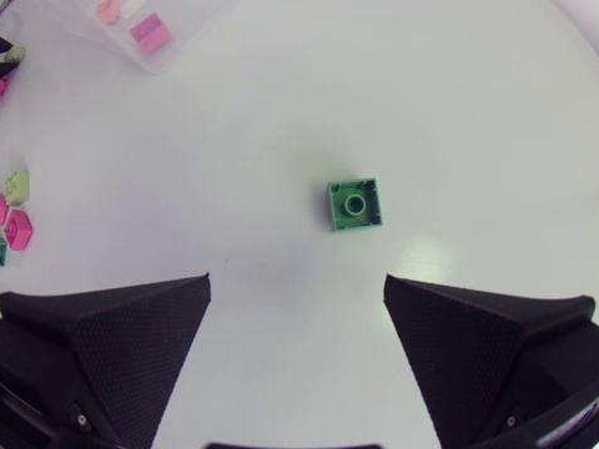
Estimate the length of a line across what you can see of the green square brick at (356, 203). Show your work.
True size ≈ 3.3 cm
Endpoints: (329, 207), (379, 200)
Size in pixels = √((379 - 329)² + (207 - 200)²) = 50 px
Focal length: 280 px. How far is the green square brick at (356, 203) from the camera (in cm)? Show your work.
Depth = focal length · true size / size in pixels = 280 · 3.3 / 50 = 18.5 cm
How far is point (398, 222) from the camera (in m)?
0.198
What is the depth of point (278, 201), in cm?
20.1
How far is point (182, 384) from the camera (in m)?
0.183
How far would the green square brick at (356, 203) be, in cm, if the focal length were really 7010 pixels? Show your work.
Depth = focal length · true size / size in pixels = 7010 · 3.3 / 50 = 462.7 cm
